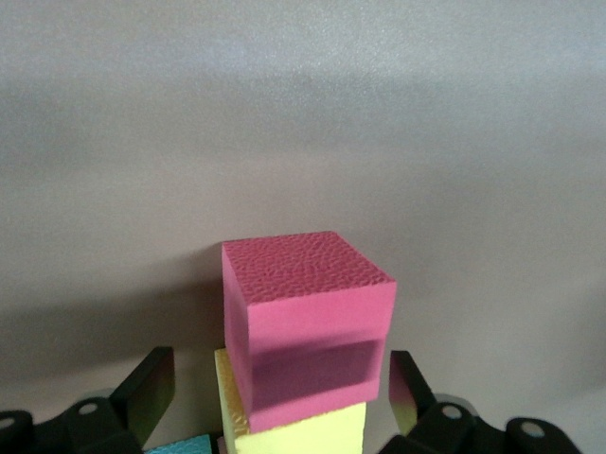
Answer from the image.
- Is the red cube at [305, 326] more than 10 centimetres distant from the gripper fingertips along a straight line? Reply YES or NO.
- NO.
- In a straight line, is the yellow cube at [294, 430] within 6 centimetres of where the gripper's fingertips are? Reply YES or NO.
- YES.
